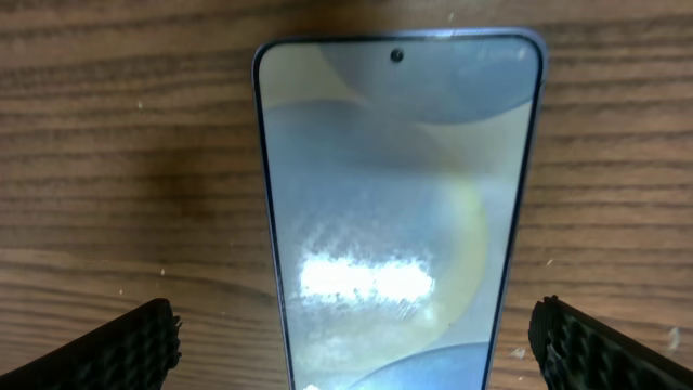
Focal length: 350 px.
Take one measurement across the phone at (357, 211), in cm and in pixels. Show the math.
Real size ~ 7.3 cm
Endpoints: (269, 214), (518, 207)
Size in pixels = sqrt((518 - 269)**2 + (214 - 207)**2) = 249 px
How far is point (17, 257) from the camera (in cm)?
12.2
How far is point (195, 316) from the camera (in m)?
0.132
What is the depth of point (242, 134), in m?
0.104
